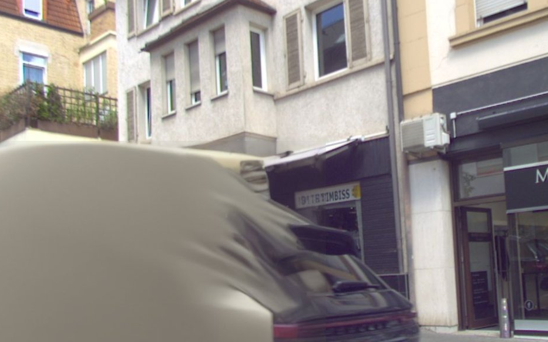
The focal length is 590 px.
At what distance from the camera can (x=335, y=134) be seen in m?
11.5

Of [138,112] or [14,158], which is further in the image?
[14,158]

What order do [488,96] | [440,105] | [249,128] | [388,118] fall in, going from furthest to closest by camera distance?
1. [249,128]
2. [388,118]
3. [440,105]
4. [488,96]

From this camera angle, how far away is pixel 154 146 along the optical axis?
640 inches

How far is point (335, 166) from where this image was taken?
1135 cm

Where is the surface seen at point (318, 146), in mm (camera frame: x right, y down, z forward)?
(899, -463, 11570)

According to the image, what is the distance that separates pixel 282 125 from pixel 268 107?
0.49 metres

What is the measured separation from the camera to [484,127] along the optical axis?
9004 millimetres

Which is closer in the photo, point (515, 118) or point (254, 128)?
point (515, 118)

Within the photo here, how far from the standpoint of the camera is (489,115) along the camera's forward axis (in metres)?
8.88

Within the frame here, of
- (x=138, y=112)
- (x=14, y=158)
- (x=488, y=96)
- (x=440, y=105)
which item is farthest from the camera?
(x=14, y=158)

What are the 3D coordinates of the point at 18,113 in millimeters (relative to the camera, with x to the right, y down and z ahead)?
(-9063, -1943, 22432)

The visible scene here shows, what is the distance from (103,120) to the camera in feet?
80.4

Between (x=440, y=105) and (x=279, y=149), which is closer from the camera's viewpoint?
(x=440, y=105)

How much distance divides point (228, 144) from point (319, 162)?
2118mm

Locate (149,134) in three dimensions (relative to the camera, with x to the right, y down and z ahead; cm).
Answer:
(-342, -97, 1702)

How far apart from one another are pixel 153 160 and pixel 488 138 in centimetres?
827

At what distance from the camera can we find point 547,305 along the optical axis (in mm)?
6098

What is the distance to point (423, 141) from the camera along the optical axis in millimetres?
9539

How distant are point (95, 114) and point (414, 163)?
56.5ft

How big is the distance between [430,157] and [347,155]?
180cm

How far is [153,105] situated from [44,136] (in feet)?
32.5

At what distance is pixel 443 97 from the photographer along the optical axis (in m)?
9.81
